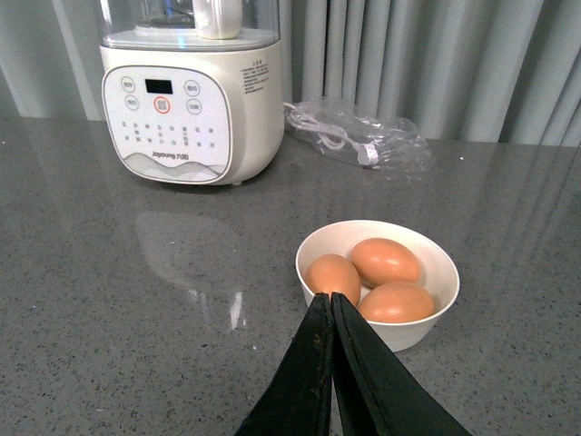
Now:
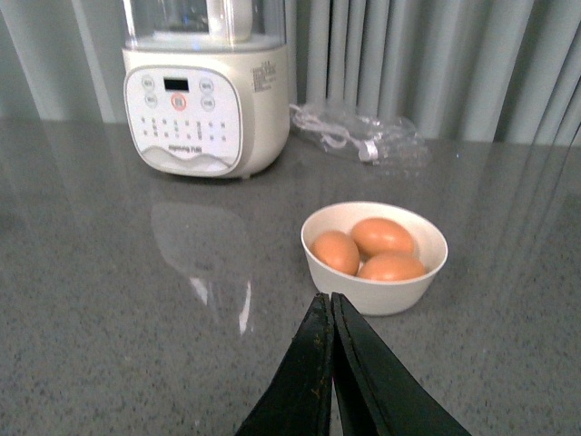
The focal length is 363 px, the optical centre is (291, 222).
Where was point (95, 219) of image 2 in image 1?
[72, 234]
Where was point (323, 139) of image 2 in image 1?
[320, 140]
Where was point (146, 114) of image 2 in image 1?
[127, 118]
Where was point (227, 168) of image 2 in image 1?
[216, 176]
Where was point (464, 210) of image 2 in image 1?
[471, 222]
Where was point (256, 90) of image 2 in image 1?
[247, 92]
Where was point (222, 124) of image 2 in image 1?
[210, 129]
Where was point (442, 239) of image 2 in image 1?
[452, 265]
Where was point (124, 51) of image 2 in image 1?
[102, 48]
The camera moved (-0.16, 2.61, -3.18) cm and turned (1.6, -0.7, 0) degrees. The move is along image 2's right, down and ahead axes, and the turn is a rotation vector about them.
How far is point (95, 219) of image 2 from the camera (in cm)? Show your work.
In image 1: (72, 234)
Lens distortion: small
Without the rotation = (72, 234) rotated by (-1.6, 0.7, 0) degrees = (78, 244)
Parallax in y = 244 - 219 = 25 px
Pixels from centre = 244 - 222 = 22 px
Depth = (focal length * move down - pixels from centre * move ahead) / parallax = (363 * 2.61 - 22 * (-3.18)) / 25 = (947.43 - (-69.96)) / 25 = 1017.39 / 25 = 40.7 cm
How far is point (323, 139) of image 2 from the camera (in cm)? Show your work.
In image 1: (320, 140)
Lens distortion: small
Without the rotation = (320, 140) rotated by (-1.6, 0.7, 0) degrees = (324, 151)
Parallax in y = 151 - 139 = 12 px
Pixels from centre = 151 - 222 = -71 px
Depth = (focal length * move down - pixels from centre * move ahead) / parallax = (363 * 2.61 - (-71) * (-3.18)) / 12 = (947.43 - 225.78) / 12 = 721.65 / 12 = 60.1 cm
